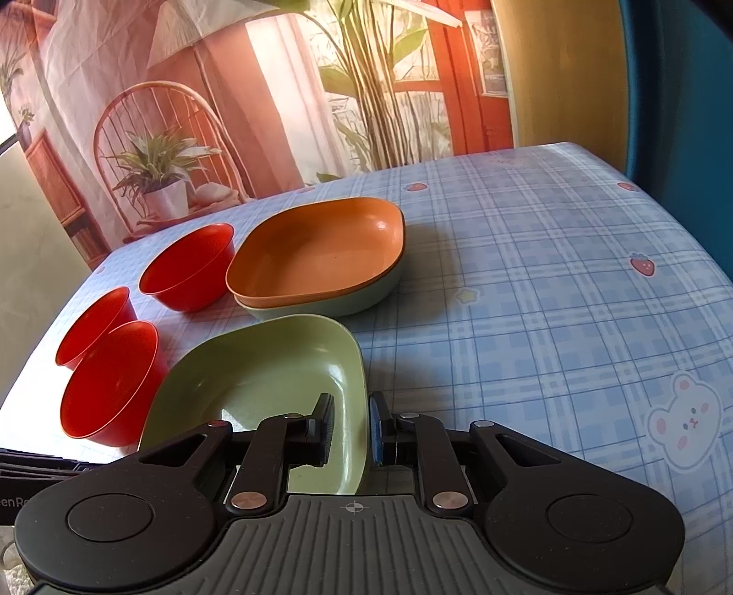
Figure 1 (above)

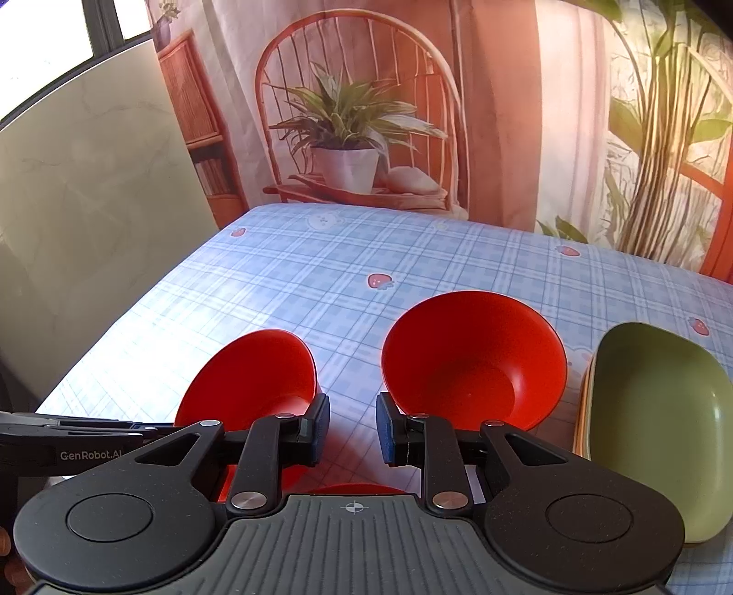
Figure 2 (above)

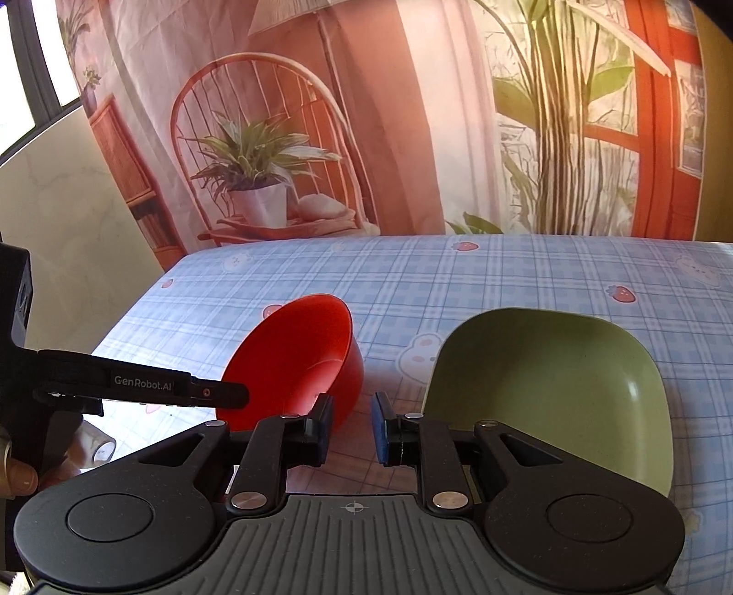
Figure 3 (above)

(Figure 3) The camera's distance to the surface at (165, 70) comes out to 447 millimeters.
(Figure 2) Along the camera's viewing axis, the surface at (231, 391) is 201 millimeters out.
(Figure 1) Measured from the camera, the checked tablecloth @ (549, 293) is 219 millimeters away.
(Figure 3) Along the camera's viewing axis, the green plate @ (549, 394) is 192 millimeters out.
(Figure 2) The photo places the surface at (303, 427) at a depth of 97 millimeters.
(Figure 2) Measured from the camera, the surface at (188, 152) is 792 millimeters away.
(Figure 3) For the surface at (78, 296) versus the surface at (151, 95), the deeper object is the surface at (78, 296).
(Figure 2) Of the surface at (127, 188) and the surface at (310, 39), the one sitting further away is the surface at (127, 188).
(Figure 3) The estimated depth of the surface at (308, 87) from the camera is 408 millimeters.
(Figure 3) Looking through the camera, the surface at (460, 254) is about 359 millimeters away.
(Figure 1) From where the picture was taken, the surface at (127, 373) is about 260 millimeters away.
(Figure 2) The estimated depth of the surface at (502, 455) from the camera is 71 millimeters.
